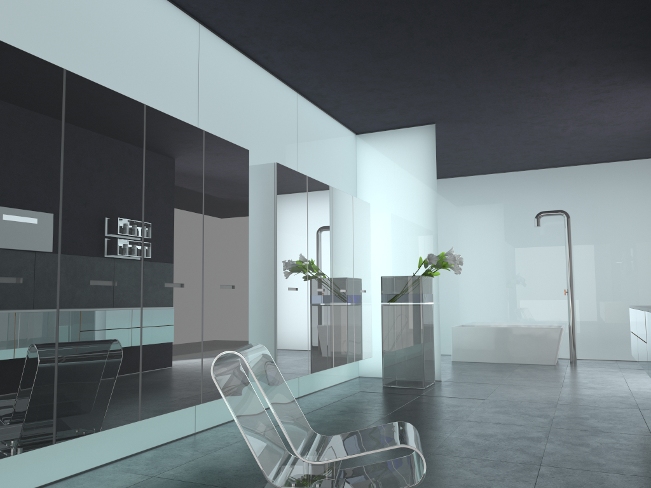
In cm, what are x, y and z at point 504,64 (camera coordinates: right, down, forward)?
(200, -215, 631)

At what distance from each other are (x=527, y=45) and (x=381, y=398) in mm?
4225

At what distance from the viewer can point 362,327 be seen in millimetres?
7723

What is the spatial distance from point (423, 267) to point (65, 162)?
19.1ft

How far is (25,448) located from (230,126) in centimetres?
360

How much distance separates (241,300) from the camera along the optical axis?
16.5 feet

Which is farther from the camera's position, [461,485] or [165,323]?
[165,323]

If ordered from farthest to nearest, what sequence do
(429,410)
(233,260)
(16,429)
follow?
(429,410) > (233,260) > (16,429)

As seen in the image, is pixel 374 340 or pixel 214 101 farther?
pixel 374 340

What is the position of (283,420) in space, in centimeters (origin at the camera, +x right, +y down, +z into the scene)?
(-25, 98, 338)

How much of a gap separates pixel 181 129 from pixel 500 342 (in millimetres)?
7770

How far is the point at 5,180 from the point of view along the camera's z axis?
3.01 m

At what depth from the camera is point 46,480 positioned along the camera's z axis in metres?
3.61

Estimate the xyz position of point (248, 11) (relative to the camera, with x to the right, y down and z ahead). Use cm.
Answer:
(-69, -222, 510)

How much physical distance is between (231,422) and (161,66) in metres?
3.32

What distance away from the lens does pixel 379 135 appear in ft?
28.6

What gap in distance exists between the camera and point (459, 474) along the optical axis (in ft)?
12.4

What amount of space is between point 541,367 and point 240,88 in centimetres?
692

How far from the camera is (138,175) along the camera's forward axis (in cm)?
392

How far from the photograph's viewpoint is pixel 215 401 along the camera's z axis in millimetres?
5277

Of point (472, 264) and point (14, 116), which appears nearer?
point (14, 116)

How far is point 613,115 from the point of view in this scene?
318 inches

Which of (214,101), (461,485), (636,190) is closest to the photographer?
(461,485)
